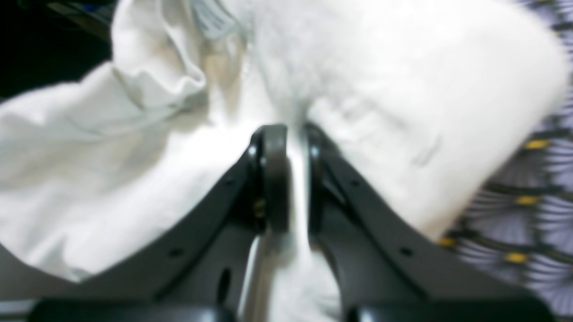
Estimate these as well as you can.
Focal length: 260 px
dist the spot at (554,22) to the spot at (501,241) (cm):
10.5
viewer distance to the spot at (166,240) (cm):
6.3
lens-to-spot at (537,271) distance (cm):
10.8
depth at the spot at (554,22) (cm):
11.6
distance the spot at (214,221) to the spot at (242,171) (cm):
2.5
